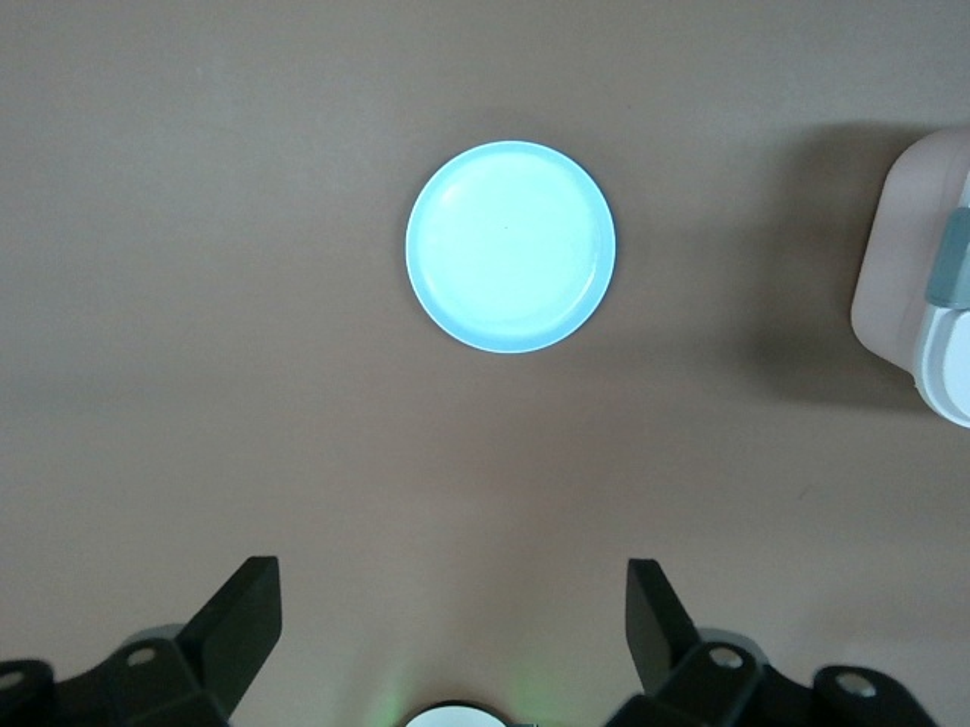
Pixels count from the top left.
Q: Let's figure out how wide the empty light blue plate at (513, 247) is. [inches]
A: Approx. 7.4 in
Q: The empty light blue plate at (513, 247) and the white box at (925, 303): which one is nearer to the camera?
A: The white box
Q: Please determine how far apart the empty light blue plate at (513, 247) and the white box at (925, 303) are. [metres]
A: Approx. 0.320 m
